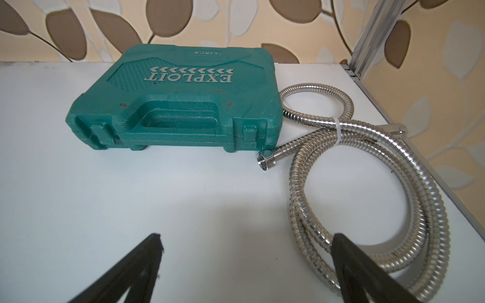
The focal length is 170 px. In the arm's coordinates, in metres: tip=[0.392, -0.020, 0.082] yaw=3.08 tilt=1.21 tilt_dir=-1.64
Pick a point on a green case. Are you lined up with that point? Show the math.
Green case: pixel (184, 104)
Going straight down, the gripper lands at: (242, 271)
Offset right in the image: about -0.079 m
Offset up in the image: about 0.158 m
Image right, in the arm's axes = (cos(yaw), sin(yaw)) = (cos(3.08), sin(3.08)) = (-0.998, 0.062)
Image up, in the arm's axes = (-sin(yaw), cos(yaw)) = (-0.062, -0.998)
Move = offset right * image right + offset up * image up = -0.079 * (-0.998, 0.062) + 0.158 * (-0.062, -0.998) = (0.069, -0.163) m
Goal = tip + move = (0.392, -0.020) + (0.069, -0.163) = (0.461, -0.183) m
Distance to move = sqrt(0.069^2 + (-0.163)^2) = 0.177 m
Lined up (within 0.02 m)? 0.177 >= 0.02, so no
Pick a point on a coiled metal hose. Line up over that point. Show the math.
Coiled metal hose: pixel (367, 146)
Going straight down, the gripper lands at: (242, 271)
Offset right in the image: about 0.170 m
Offset up in the image: about 0.135 m
Image right, in the arm's axes = (cos(yaw), sin(yaw)) = (cos(3.08), sin(3.08)) = (-0.998, 0.062)
Image up, in the arm's axes = (-sin(yaw), cos(yaw)) = (-0.062, -0.998)
Move = offset right * image right + offset up * image up = 0.170 * (-0.998, 0.062) + 0.135 * (-0.062, -0.998) = (-0.178, -0.124) m
Goal = tip + move = (0.392, -0.020) + (-0.178, -0.124) = (0.214, -0.144) m
Distance to move = sqrt((-0.178)^2 + (-0.124)^2) = 0.217 m
Lined up before the move (within 0.02 m)? 0.217 >= 0.02, so no
